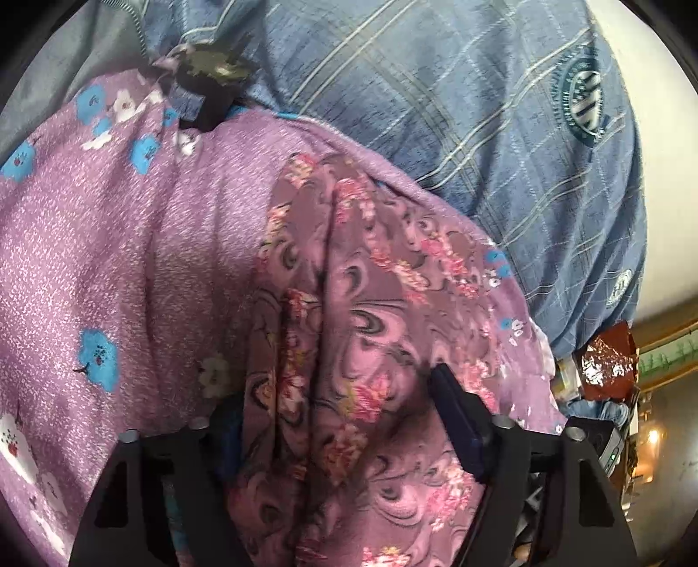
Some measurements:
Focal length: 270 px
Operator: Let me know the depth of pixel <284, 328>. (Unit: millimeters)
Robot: 125 mm
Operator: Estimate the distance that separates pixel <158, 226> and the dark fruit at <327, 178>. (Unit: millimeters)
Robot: can't see any dark fruit
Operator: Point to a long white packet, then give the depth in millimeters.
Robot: not visible
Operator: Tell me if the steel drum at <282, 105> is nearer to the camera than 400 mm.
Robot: no steel drum in this image
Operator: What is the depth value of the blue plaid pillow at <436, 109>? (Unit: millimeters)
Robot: 197 mm
